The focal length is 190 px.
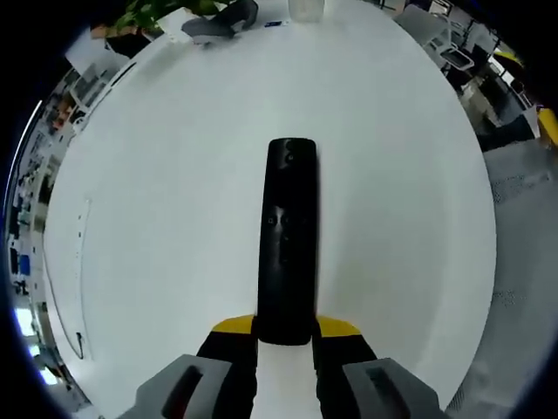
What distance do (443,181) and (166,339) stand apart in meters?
0.316

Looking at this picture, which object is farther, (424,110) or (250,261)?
(424,110)

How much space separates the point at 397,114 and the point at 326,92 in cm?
8.2

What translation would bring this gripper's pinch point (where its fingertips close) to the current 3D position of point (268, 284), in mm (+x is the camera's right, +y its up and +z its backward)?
(-10, 13, 13)

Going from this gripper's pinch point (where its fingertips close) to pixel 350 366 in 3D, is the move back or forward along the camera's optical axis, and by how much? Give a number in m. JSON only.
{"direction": "back", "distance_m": 0.074}

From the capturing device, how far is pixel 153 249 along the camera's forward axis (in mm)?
138

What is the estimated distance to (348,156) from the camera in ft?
0.472

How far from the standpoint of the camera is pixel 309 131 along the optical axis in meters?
0.150

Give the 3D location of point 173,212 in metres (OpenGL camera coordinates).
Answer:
(-0.105, 0.011, -0.143)

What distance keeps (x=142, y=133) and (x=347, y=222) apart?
27.3cm

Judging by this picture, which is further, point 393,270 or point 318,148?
point 318,148

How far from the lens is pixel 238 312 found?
0.414 feet

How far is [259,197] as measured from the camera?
14.1cm

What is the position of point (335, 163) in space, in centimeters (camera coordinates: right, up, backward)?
(3.8, 5.0, -14.3)

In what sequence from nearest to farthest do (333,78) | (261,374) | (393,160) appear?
(261,374) < (393,160) < (333,78)

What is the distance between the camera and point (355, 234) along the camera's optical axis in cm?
13.2

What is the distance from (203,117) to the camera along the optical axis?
16.2 centimetres

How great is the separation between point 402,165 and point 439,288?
4.70 inches

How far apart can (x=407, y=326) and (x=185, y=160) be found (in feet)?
0.834

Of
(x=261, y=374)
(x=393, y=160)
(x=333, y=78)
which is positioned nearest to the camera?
(x=261, y=374)

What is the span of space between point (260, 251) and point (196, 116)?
0.556 ft

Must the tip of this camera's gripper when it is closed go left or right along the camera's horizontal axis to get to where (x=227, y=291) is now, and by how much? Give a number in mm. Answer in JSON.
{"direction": "left", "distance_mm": 44}

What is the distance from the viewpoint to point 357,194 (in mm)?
138

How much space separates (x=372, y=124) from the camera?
149 mm

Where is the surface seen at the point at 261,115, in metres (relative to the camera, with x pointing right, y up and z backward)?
(-0.026, 0.106, -0.156)

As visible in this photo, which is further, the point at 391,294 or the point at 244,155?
the point at 244,155

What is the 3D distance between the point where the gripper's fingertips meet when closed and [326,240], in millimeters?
50
